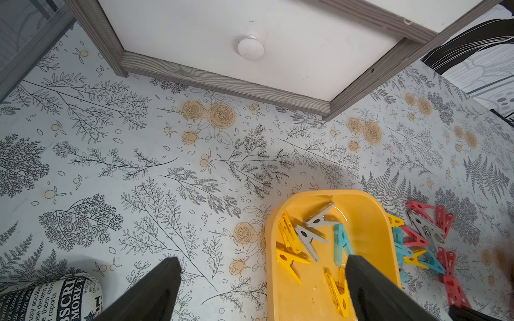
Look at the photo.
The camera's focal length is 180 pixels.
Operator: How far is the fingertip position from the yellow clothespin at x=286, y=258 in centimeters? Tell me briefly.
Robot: Something like 16.9 centimetres.
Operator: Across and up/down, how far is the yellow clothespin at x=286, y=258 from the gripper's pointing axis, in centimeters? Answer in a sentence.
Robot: It's 3.5 centimetres to the right and 13.1 centimetres down.
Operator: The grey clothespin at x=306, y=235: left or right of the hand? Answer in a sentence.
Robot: That's right.
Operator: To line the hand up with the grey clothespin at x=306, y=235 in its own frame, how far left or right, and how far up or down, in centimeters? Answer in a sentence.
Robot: The alignment correction needed for the grey clothespin at x=306, y=235 in the gripper frame is 6.4 centimetres to the right and 11.5 centimetres down.
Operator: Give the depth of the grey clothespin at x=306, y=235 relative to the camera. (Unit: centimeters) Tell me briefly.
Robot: 25.5 centimetres, roughly.
